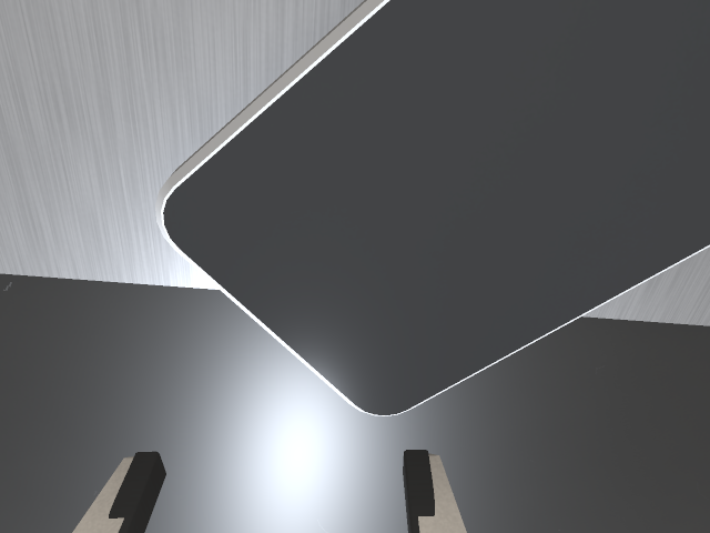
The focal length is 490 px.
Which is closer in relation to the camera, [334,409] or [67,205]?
[67,205]

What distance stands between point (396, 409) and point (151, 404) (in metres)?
0.064

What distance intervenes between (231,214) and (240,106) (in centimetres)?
1.9

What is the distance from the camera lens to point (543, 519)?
156 millimetres

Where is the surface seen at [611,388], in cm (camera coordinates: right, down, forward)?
(6.7, 3.2, 12.7)

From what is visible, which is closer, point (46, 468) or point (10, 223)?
point (10, 223)

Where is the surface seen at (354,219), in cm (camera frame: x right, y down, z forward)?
(0.0, -0.9, 9.0)

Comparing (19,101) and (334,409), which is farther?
(334,409)

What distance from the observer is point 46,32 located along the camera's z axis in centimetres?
8.1

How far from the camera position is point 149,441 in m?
0.135

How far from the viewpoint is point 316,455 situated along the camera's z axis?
0.139m

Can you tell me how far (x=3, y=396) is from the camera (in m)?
0.126

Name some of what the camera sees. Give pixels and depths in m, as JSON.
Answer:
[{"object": "phone", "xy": [454, 183], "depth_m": 0.087}]

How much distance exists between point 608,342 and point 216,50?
10.8 cm

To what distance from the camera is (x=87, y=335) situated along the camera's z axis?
11.6 centimetres

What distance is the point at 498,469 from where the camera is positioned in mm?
143

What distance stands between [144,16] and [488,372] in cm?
10.5

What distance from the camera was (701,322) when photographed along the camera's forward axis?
0.373 ft
